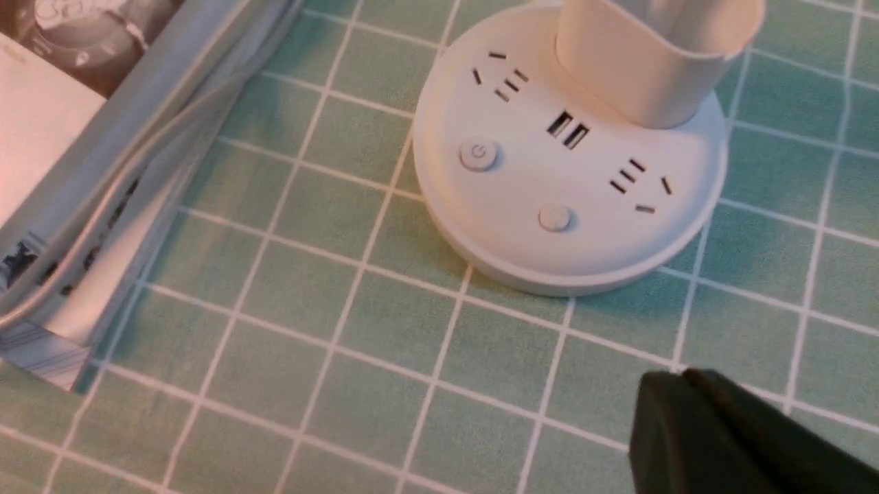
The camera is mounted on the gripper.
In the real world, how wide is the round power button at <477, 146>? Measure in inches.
0.6
